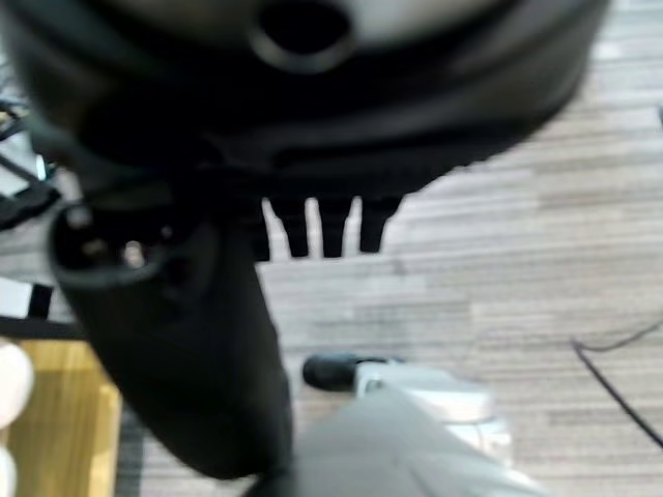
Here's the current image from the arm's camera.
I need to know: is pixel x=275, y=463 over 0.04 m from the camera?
Yes
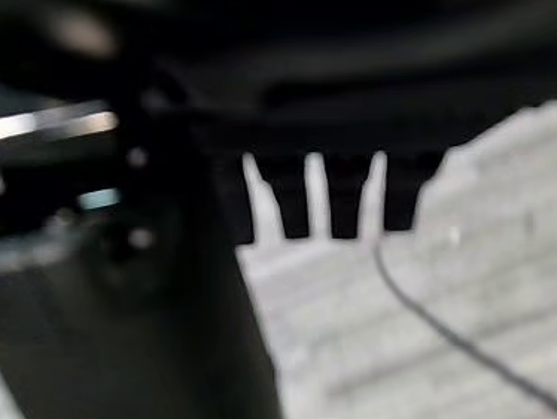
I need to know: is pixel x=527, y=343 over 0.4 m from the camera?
Yes
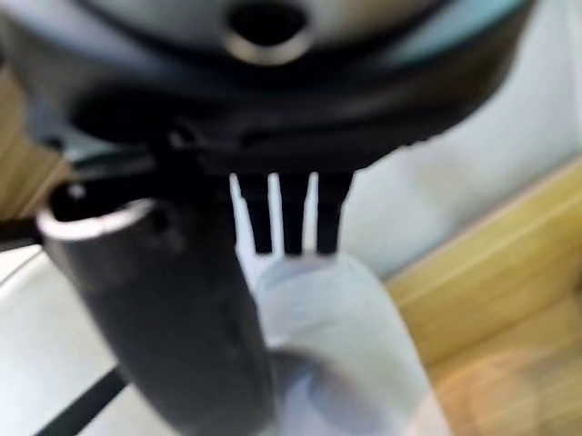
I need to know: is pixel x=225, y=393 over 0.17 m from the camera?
No
